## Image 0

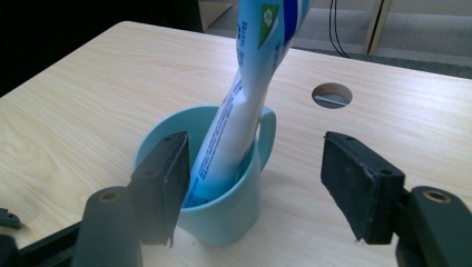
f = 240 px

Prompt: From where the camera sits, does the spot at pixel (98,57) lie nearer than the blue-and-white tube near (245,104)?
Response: No

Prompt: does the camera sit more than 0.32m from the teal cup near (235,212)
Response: No

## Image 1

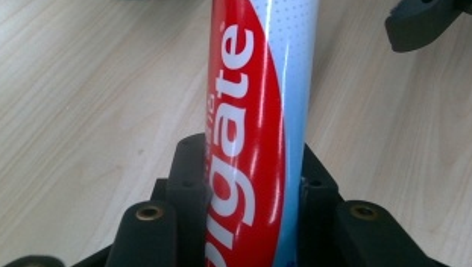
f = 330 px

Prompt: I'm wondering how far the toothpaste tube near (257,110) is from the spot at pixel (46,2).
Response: 0.231m

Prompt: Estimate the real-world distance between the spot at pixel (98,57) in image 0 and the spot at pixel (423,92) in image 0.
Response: 0.565m

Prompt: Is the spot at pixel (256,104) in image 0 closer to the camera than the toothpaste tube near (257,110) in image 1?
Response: No

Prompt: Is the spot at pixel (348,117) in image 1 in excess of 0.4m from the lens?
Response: No

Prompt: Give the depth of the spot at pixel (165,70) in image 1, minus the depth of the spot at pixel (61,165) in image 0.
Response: -0.104m

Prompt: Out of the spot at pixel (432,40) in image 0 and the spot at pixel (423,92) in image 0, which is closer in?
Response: The spot at pixel (423,92) in image 0

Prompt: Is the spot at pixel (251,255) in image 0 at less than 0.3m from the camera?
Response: Yes

